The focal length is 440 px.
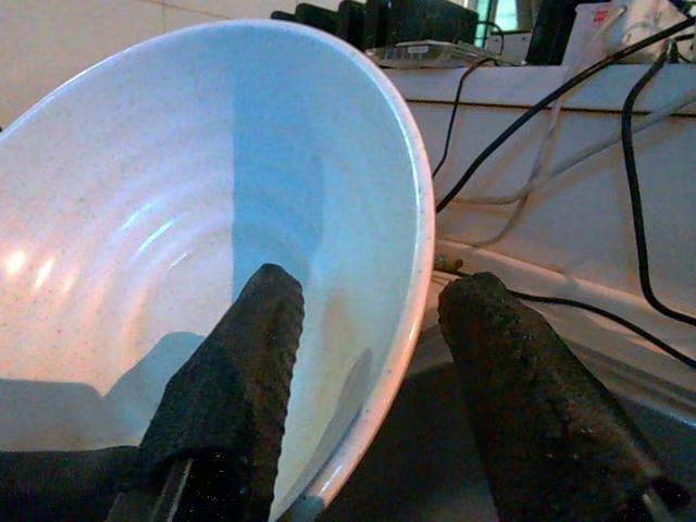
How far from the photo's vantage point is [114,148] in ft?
0.536

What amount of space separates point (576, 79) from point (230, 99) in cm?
33.4

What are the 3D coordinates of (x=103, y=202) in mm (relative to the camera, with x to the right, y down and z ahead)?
(-93, -20, 165)

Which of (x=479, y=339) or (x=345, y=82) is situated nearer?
(x=479, y=339)

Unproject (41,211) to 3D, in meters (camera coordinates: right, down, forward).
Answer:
(-0.111, -0.016, 0.158)

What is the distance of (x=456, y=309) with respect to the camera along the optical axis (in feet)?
0.307

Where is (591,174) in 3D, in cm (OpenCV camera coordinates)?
(22.0, -7.4, 39.4)

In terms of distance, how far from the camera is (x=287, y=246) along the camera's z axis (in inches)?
5.98

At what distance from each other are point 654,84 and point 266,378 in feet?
1.320

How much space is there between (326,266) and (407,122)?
0.178ft

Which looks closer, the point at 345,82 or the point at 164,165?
the point at 345,82

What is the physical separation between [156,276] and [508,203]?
0.392 meters

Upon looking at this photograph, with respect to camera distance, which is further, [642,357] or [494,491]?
[642,357]

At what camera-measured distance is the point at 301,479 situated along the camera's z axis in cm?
6.5

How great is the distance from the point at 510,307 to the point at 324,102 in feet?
0.272

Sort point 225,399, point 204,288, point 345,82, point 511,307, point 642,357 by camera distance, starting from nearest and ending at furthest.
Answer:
point 225,399, point 511,307, point 345,82, point 204,288, point 642,357

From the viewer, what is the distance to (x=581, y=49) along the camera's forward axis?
17.19 inches

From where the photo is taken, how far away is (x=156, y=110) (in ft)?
0.532

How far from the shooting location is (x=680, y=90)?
32.8 centimetres

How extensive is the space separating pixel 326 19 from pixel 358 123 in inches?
28.21

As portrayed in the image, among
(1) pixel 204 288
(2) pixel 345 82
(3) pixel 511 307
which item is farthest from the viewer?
(1) pixel 204 288

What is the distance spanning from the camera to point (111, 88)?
0.158 meters

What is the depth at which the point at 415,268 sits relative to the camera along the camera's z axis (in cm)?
8.3
